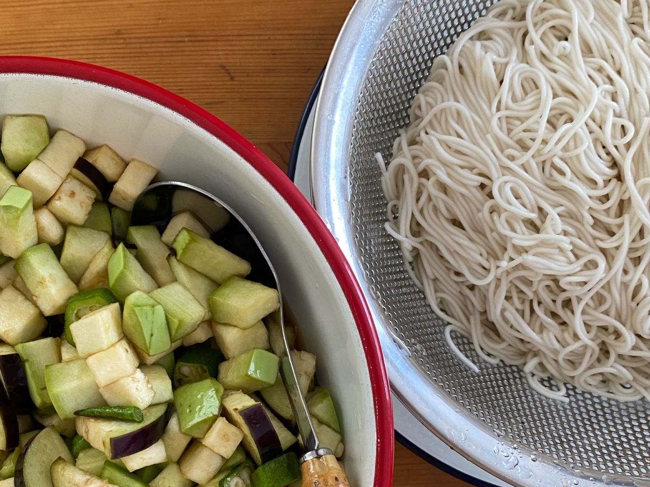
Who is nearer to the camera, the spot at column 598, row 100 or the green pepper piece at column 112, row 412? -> Of the spot at column 598, row 100 and the green pepper piece at column 112, row 412, the camera is closer to the green pepper piece at column 112, row 412.
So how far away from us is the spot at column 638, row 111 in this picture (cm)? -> From the lens, the spot at column 638, row 111 is about 45.2 centimetres away.
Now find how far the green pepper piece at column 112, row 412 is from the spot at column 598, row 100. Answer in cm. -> A straight line from the spot at column 598, row 100 to the green pepper piece at column 112, row 412 would be 24.7 centimetres long.
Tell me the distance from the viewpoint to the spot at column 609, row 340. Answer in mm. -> In this image, the depth of the spot at column 609, row 340 is roughly 468 millimetres.
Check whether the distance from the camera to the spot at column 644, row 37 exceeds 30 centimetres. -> yes
